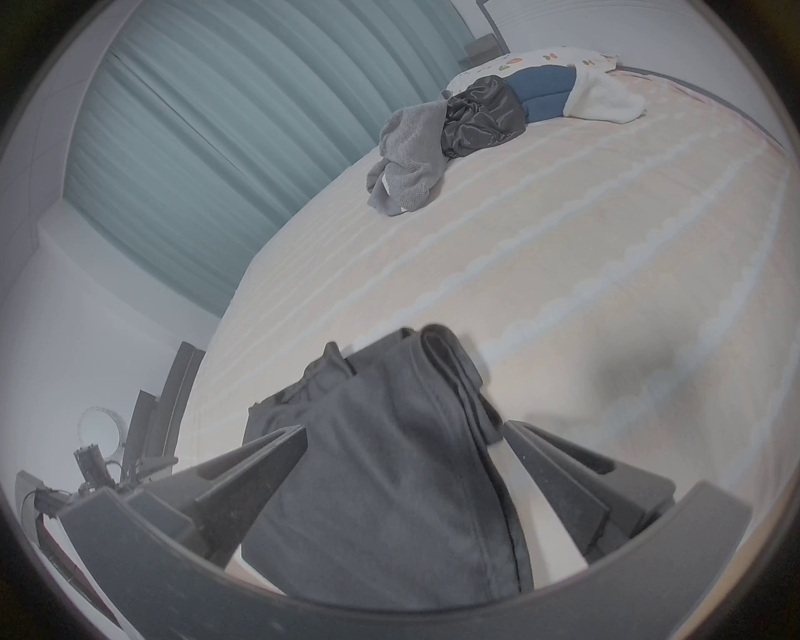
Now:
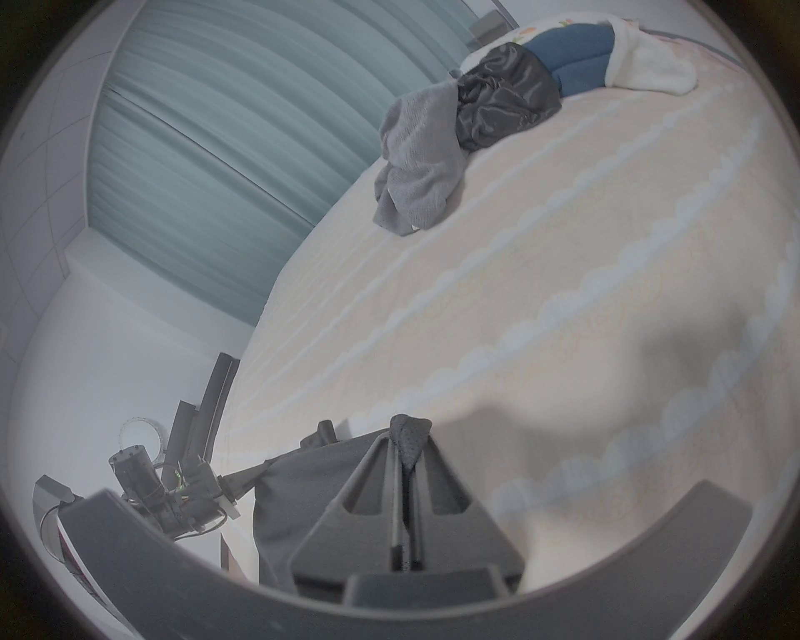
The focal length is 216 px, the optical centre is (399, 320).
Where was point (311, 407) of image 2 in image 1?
[306, 349]
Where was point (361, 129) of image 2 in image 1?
[347, 128]
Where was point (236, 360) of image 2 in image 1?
[200, 351]
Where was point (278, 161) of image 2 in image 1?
[264, 149]
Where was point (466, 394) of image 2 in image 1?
[445, 301]
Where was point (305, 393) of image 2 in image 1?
[299, 341]
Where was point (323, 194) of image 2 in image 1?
[303, 187]
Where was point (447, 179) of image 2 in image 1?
[431, 175]
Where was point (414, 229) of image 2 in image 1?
[402, 210]
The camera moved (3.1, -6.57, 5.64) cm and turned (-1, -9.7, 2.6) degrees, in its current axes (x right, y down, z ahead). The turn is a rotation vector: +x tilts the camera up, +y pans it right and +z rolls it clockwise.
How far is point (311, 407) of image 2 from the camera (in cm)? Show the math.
In image 1: (306, 349)
Lens distortion: too large to triangulate
Estimated depth ≈ 23.8 cm
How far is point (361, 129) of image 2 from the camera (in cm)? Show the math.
In image 1: (347, 128)
Lens distortion: too large to triangulate
Estimated depth ≈ 97.5 cm
